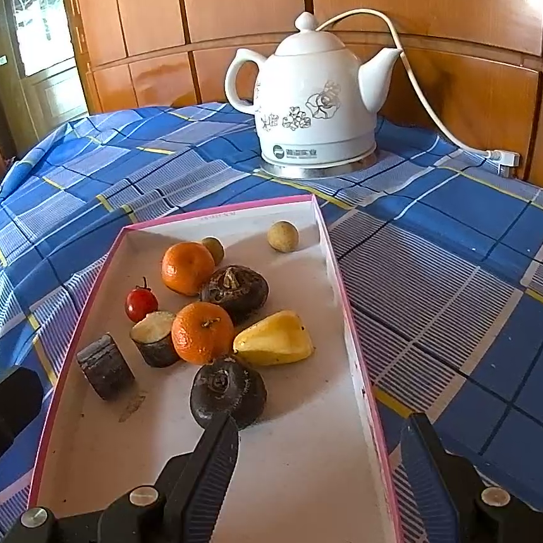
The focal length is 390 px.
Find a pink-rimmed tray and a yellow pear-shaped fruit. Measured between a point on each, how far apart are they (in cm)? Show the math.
Pink-rimmed tray: at (311, 504), depth ≈ 17.6 cm
Yellow pear-shaped fruit: at (279, 339), depth ≈ 22.2 cm
Gap across the image ≈ 8.2 cm
Depth gap = 22.2 - 17.6 = 4.6 cm
Total distance = √(gap across the image² + depth gap²) = √(8.2² + 4.6²) = 9.4 cm
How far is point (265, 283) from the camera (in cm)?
27.4
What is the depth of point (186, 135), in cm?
62.3
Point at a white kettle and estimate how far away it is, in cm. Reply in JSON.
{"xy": [318, 102], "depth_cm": 37.1}
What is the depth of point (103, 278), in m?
0.28
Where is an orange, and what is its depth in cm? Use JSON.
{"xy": [201, 327], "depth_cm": 22.1}
